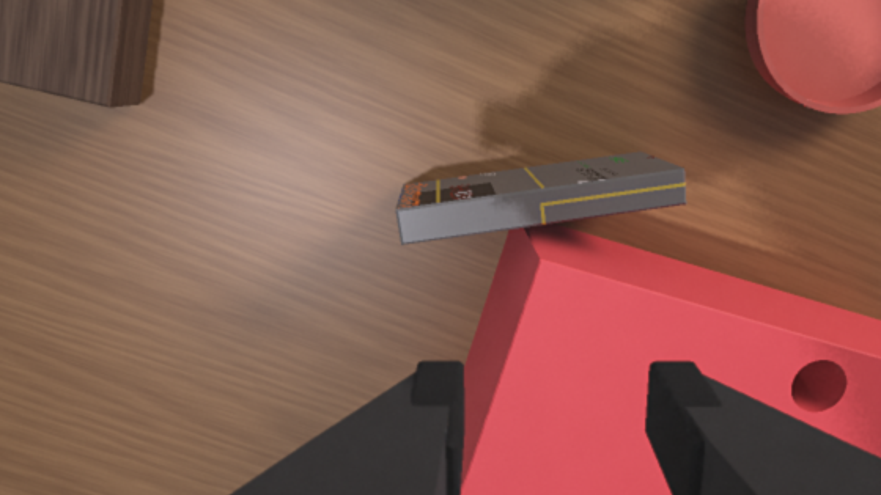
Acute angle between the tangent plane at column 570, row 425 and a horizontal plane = 0°
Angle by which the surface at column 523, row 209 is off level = 0°
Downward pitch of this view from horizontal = 76°
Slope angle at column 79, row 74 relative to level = 0°
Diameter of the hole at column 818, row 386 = 0.02 m
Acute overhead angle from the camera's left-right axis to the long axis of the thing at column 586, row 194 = 8°
